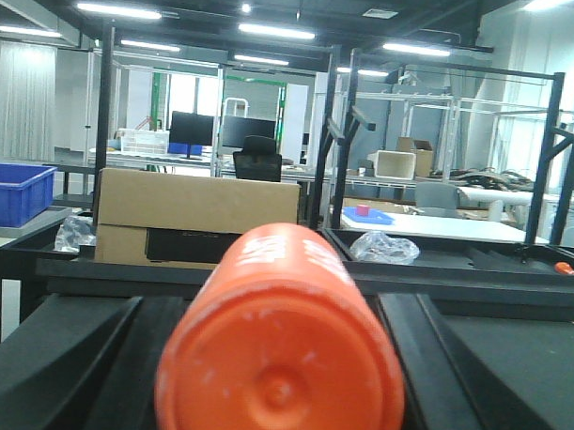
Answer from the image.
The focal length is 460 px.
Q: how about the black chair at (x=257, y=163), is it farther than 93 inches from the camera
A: Yep.
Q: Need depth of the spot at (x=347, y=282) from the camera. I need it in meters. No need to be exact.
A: Approx. 0.10 meters.
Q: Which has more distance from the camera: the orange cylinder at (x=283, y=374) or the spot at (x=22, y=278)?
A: The spot at (x=22, y=278).
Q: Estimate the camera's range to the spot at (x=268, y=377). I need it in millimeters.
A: Approx. 82 millimeters.
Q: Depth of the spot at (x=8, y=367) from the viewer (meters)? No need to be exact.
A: Approx. 0.74 meters.
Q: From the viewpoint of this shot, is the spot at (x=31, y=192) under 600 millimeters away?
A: Nope.
